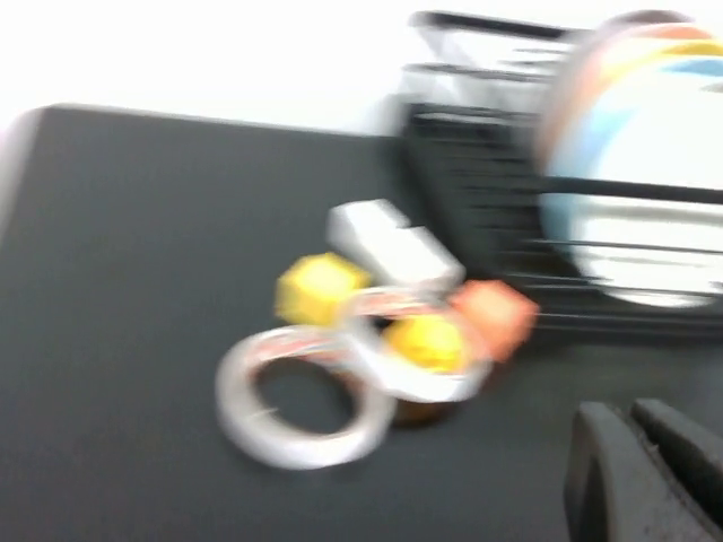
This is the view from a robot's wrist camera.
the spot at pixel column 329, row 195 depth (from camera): 63.0 cm
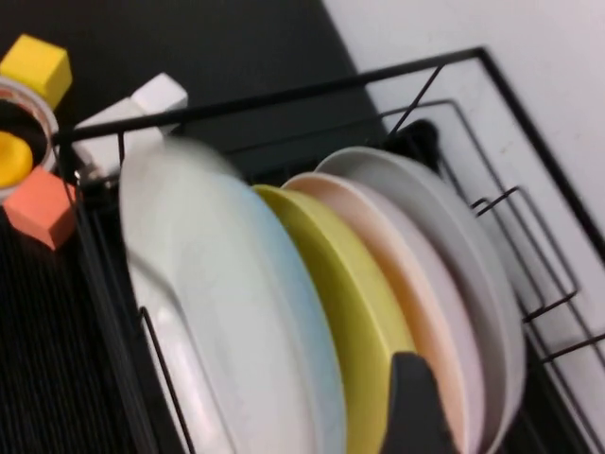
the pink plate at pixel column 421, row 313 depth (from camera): 24.6 cm
